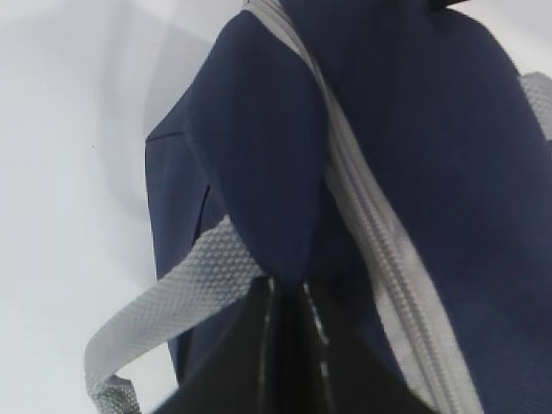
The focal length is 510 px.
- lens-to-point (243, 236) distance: 11.3 cm
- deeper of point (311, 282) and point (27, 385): point (27, 385)
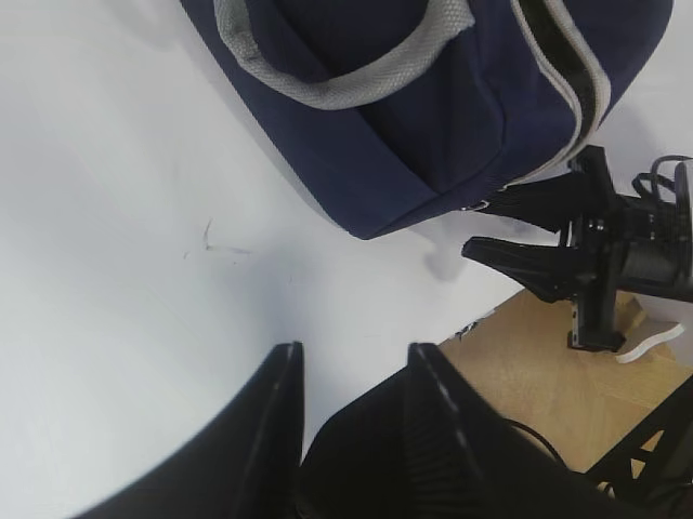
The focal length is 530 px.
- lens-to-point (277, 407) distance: 8.8 cm
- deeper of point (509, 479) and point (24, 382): point (24, 382)
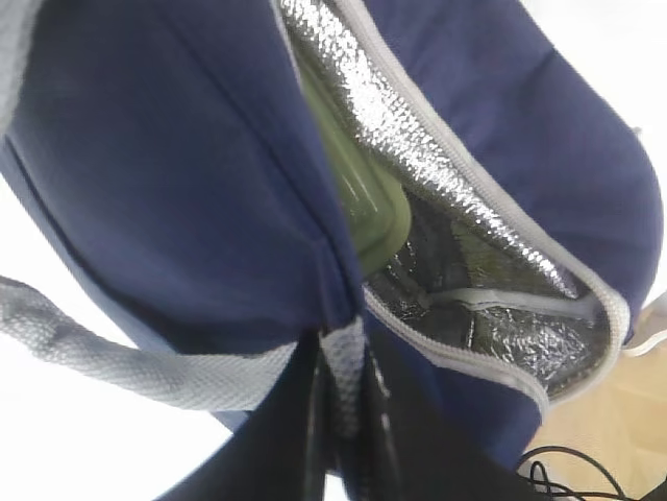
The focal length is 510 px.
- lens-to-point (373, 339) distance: 11.2 cm
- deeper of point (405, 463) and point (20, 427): point (20, 427)
